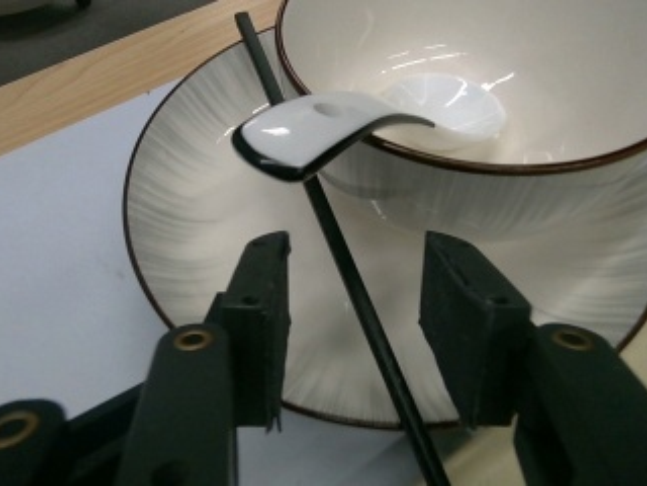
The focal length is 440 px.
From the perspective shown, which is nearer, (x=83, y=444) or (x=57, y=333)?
(x=83, y=444)

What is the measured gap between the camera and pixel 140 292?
0.532ft

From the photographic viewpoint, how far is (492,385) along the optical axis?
72 mm

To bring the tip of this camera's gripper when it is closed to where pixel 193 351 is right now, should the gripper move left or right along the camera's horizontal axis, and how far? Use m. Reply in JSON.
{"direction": "left", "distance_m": 0.026}

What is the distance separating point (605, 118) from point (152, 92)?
0.655ft

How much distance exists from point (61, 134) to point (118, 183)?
50mm

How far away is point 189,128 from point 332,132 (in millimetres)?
113

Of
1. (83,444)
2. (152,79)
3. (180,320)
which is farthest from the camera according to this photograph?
(152,79)

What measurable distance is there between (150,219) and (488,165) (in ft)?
0.358

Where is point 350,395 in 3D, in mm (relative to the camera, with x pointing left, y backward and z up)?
(-7, -119, -41)

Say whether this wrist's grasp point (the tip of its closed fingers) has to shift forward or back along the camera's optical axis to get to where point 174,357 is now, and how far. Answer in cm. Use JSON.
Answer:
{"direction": "back", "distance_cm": 5.1}

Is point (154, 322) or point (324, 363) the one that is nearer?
point (324, 363)

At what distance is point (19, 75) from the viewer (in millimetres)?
1205

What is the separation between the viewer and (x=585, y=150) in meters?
0.141

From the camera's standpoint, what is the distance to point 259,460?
13.0 centimetres

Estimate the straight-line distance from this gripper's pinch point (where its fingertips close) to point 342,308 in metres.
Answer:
0.037

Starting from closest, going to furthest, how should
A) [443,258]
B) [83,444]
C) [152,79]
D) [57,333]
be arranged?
[83,444]
[443,258]
[57,333]
[152,79]

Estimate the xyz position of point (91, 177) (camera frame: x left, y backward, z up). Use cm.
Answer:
(10.5, -19.5, 3.0)

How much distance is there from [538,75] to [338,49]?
0.070 m

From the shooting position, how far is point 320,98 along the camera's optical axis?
3.60 inches

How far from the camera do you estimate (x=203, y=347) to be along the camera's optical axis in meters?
0.066

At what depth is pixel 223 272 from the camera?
15.5cm

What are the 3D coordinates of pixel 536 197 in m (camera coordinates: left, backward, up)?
(-0.048, -0.101, 0.010)

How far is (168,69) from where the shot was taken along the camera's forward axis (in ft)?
0.882

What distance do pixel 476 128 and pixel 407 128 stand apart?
57mm

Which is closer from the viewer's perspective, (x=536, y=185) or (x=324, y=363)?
(x=536, y=185)

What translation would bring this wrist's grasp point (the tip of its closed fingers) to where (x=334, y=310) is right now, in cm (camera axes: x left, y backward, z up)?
(0.3, -3.3, -1.5)
